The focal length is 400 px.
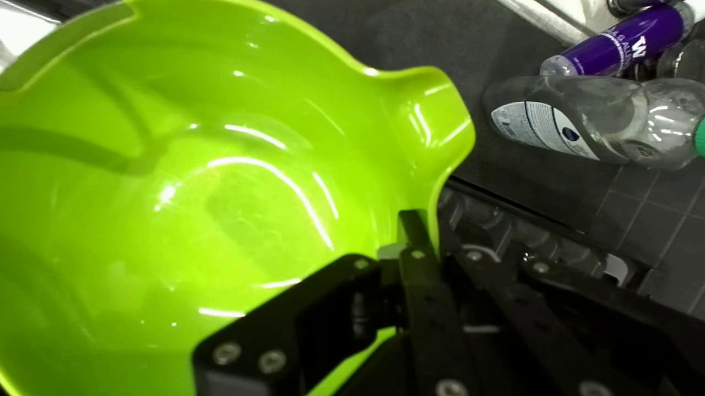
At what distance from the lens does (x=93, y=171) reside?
19.5 cm

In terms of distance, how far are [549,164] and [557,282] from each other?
1.362ft

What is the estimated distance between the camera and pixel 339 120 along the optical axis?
0.20 metres

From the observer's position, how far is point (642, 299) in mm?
107

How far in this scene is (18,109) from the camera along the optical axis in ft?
0.52

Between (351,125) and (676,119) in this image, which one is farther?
(676,119)

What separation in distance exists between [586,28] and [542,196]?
0.634ft

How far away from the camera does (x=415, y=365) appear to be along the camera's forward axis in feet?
0.24

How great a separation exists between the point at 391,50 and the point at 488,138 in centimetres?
14.9

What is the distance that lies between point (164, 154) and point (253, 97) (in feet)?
0.19

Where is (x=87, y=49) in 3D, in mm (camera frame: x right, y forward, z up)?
(-106, 162, 60)

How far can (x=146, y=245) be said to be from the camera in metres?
0.21

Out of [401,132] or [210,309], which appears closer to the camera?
[401,132]

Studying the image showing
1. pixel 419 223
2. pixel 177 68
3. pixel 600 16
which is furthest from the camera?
pixel 600 16

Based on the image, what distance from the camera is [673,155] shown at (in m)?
0.27

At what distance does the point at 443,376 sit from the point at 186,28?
0.16 meters

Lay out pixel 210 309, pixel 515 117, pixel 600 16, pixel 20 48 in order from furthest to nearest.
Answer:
pixel 600 16 > pixel 515 117 > pixel 20 48 > pixel 210 309

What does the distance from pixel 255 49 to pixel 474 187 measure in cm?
34.3

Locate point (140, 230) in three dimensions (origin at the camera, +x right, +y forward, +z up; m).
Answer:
(-0.110, 0.210, -0.017)

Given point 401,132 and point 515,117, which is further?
point 515,117

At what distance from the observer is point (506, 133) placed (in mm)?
432

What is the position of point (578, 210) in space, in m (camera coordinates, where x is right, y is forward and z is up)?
(0.283, 0.506, -0.015)

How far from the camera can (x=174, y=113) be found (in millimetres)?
201
